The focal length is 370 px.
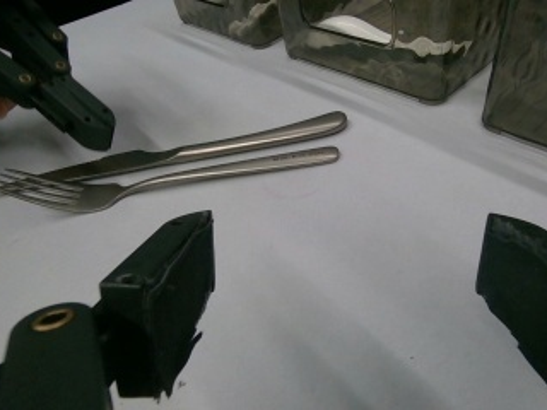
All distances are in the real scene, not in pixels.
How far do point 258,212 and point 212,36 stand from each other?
0.864ft

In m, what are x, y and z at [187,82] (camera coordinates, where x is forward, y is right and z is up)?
(0.323, -0.072, 0.104)

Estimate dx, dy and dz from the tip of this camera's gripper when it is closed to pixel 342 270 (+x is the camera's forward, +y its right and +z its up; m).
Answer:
(0.049, 0.011, -0.022)

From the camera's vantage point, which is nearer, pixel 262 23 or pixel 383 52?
pixel 383 52

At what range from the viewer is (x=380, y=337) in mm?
136

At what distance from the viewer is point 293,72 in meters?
0.296

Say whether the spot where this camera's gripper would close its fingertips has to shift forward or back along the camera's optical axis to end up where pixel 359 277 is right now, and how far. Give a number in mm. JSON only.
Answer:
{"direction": "forward", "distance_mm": 45}

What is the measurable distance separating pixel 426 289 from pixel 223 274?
8.9 cm

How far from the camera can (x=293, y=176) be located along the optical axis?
0.689ft

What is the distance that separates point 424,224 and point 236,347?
0.098 meters

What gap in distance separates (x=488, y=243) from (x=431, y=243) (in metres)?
0.074

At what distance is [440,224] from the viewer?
165mm

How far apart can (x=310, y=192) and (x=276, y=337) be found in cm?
8.1

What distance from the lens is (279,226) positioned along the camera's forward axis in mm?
186

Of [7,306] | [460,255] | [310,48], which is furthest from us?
[310,48]

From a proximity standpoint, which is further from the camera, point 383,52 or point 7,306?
point 383,52

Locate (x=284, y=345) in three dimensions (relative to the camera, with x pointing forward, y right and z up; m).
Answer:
(0.143, 0.005, -0.054)

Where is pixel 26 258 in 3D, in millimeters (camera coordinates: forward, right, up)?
(212, -132, -29)

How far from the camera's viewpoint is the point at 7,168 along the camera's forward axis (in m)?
0.284

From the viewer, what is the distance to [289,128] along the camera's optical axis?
0.775 feet

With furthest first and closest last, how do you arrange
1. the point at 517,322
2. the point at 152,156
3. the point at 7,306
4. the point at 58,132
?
1. the point at 58,132
2. the point at 152,156
3. the point at 7,306
4. the point at 517,322

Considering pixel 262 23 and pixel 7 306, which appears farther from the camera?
pixel 262 23

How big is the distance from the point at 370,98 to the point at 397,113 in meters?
0.027

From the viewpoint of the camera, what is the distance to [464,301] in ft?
0.451

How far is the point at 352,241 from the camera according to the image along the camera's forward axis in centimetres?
16.9

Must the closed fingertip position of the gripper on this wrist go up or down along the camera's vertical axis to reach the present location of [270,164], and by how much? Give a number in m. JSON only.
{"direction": "up", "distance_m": 0.030}

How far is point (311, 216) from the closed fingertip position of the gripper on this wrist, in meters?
0.075
